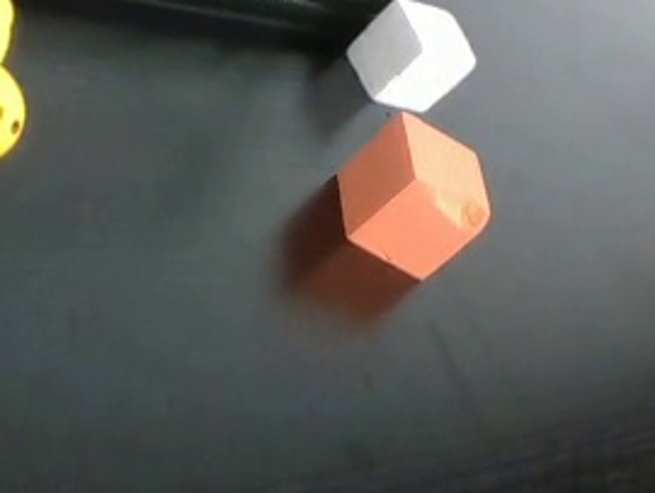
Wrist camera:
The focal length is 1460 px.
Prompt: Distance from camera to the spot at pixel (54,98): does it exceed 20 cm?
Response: yes

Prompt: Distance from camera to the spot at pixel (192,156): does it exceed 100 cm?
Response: no

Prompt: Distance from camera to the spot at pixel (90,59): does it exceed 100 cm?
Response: no

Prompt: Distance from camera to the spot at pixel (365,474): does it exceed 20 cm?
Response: yes

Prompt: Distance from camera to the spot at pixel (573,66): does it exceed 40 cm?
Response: yes

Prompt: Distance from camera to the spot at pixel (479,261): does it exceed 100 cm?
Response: no

